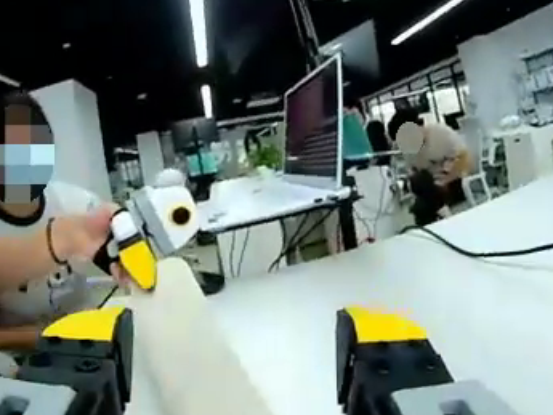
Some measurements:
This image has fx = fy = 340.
1. Roughly how much farther back than the point at 282,354 is the point at 2,125? Report lengths in millimeters.
Roughly 67 mm.
2. Guess how far the point at 448,136 is from the lens. Report lengths in millimeters.
The point at 448,136 sits about 1953 mm away.
3. How far is the point at 2,125 located from the point at 282,354? Report lengths in millimeters.
Around 525 mm, point to point.
4. Could you work out the distance between the point at 448,136 and the point at 306,80? Report lengths in millimeters.
It comes to 1634 mm.
